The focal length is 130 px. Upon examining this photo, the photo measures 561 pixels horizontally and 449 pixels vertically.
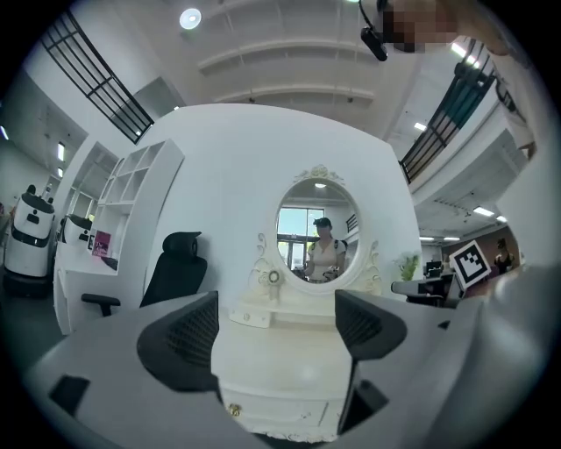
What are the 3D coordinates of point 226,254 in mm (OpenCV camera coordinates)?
(-305, 168, 719)

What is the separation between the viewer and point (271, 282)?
1.801ft

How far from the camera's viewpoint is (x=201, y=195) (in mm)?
879

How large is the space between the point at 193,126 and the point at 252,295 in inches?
79.38

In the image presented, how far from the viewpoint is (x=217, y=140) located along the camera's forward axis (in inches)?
42.27

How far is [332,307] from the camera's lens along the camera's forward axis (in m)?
0.527

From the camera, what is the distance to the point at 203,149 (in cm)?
106.3

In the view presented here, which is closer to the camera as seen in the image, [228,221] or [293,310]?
[293,310]

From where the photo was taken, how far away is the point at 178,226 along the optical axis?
823 millimetres

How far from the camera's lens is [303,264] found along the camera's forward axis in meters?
0.642

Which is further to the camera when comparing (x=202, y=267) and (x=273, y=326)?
(x=202, y=267)

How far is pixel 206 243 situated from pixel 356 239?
86.6cm

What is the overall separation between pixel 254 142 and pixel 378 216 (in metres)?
1.048

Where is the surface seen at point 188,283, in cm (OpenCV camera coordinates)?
(-44.3, 28.2, 53.5)

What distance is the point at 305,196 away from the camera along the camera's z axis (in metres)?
0.764

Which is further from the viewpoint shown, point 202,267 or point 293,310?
point 202,267

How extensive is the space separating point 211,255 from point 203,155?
0.920 m

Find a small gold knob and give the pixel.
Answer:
[232, 410]
